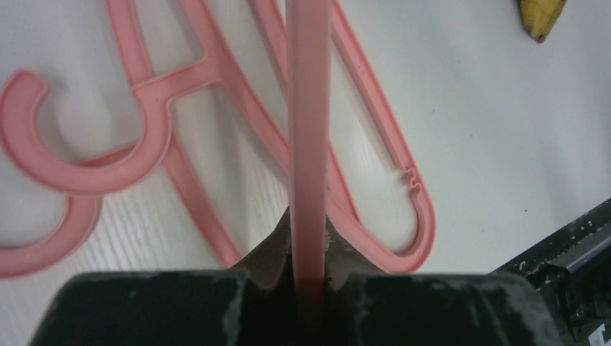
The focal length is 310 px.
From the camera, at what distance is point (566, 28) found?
370mm

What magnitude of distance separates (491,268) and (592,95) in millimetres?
273

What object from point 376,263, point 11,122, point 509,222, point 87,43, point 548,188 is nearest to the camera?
point 11,122

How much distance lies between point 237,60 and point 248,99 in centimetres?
3.1

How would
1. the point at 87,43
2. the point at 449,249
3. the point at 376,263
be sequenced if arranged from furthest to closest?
the point at 449,249, the point at 376,263, the point at 87,43

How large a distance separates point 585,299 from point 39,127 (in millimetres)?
531

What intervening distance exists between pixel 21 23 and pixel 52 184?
0.303 feet

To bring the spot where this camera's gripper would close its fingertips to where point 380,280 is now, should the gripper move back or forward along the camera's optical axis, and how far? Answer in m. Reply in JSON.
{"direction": "back", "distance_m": 0.115}

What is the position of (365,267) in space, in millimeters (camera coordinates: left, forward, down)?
(-14, 79, 24)

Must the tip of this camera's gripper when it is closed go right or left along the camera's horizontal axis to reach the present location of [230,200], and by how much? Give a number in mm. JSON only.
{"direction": "left", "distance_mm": 52}

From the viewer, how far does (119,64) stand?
186mm

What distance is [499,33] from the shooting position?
12.72 inches

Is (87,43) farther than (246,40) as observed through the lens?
No

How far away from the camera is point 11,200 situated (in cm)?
16.5

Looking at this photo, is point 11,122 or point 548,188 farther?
point 548,188

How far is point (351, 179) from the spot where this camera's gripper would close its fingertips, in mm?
105

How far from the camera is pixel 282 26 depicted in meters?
0.221

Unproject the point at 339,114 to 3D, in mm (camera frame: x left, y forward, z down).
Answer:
(-23, 243, -46)

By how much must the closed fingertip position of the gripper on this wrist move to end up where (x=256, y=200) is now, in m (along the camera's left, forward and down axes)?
(0.035, 0.068, 0.000)

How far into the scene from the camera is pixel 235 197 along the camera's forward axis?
0.694 feet

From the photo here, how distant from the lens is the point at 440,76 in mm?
288

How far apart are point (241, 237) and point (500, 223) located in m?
0.264

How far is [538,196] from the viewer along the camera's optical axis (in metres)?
0.343

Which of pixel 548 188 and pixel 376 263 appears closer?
pixel 376 263

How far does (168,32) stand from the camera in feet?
0.643

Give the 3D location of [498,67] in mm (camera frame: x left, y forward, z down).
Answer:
(-196, 321, -111)

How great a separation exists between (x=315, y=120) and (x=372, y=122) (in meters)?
0.201
